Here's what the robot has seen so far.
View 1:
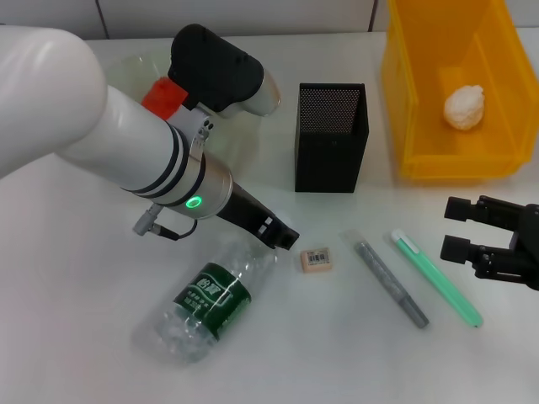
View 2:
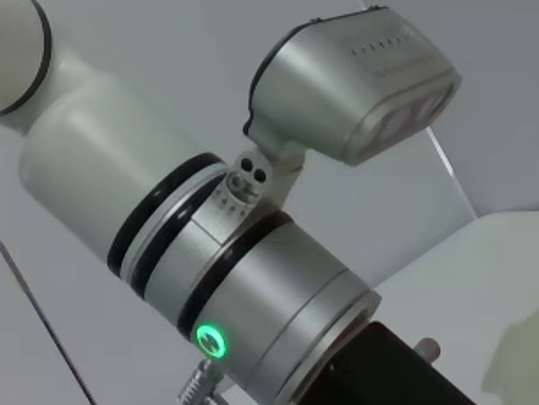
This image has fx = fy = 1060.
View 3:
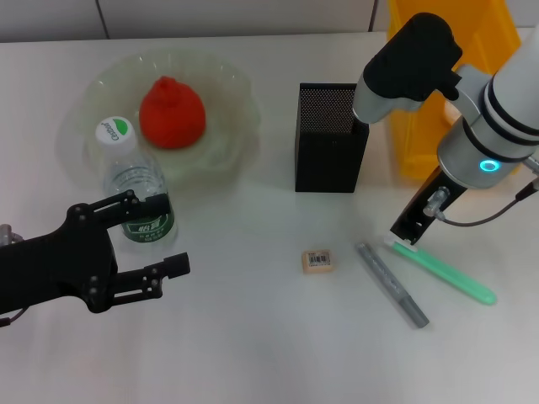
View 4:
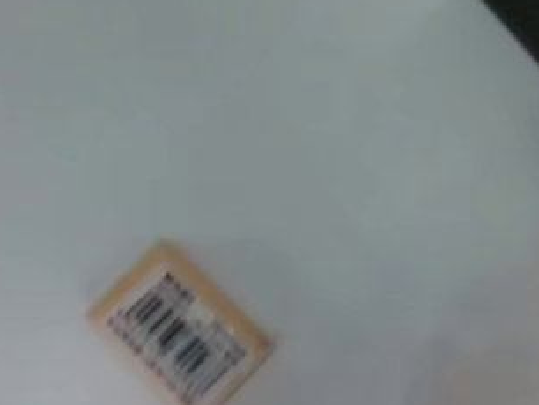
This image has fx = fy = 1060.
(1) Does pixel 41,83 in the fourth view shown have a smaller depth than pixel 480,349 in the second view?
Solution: yes
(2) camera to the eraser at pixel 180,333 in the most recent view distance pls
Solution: 8.5 inches
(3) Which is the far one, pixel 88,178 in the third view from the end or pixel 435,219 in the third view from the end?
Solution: pixel 435,219 in the third view from the end
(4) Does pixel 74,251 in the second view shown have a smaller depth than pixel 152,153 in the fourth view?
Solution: no
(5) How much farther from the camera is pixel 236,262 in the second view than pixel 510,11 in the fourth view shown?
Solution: 6.8 inches
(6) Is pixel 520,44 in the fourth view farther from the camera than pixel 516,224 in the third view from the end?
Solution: no
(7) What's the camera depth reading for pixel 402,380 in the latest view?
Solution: 8.6 inches
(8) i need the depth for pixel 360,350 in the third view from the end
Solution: 15.2 inches
